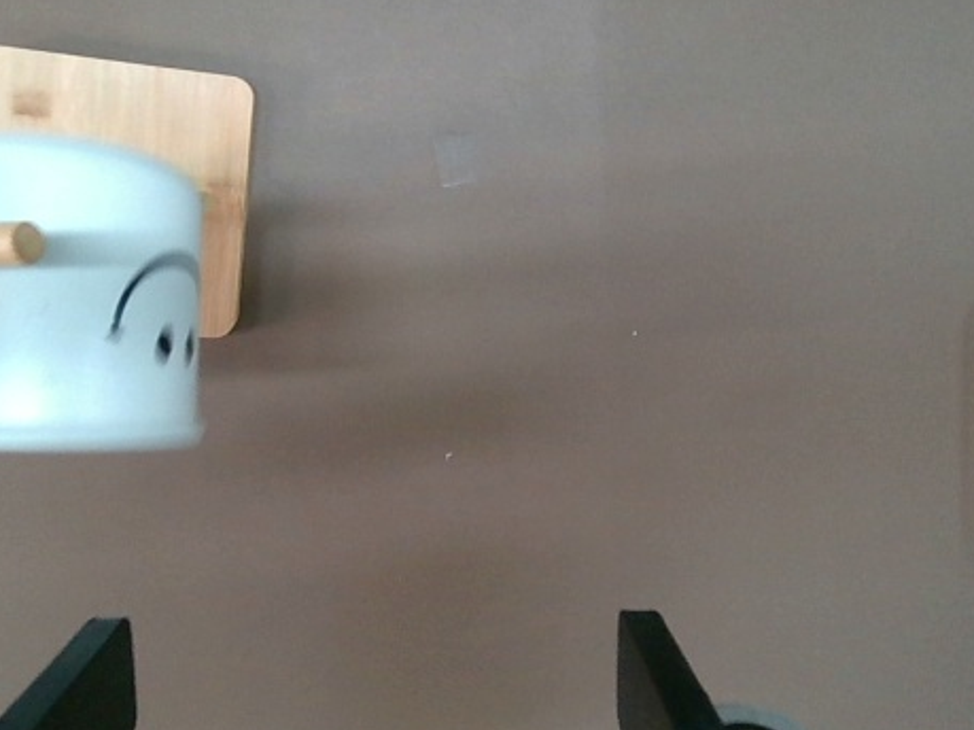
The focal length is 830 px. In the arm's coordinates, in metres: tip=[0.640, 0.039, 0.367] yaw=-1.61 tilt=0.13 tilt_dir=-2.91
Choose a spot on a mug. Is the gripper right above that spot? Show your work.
Mug: pixel (66, 351)
Going straight down, the gripper lands at: (396, 300)
Gap right in the picture ≈ -0.083 m
Gap up in the picture ≈ 0.045 m (measured parallel to the ground, though from here the point appears below the landing spot)
Picture right, in the arm's axes = (cos(yaw), sin(yaw)) = (cos(-1.61), sin(-1.61)) = (-0.039, -0.999)
Picture up, in the arm's axes = (-sin(yaw), cos(yaw)) = (0.999, -0.039)
Move = gap right × picture right + gap up × picture up = -0.083 × (-0.039, -0.999) + 0.045 × (0.999, -0.039) = (0.048, 0.081) m
Goal = tip + move = (0.640, 0.039) + (0.048, 0.081) = (0.688, 0.120) m
Length of the move = √(0.048² + 0.081²) = 0.094 m
Lined up (within 0.02 m)? 0.094 ≥ 0.02, so no
